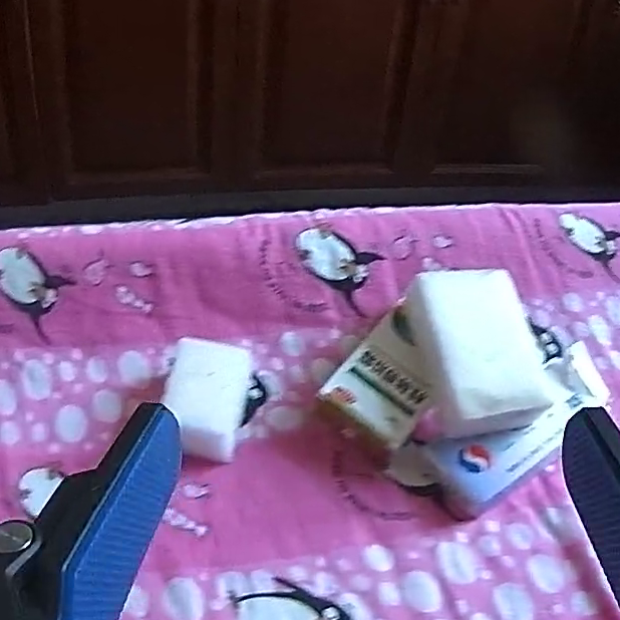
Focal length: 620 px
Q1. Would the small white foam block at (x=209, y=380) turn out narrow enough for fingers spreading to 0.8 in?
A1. nope

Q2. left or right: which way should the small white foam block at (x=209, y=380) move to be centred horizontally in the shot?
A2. right

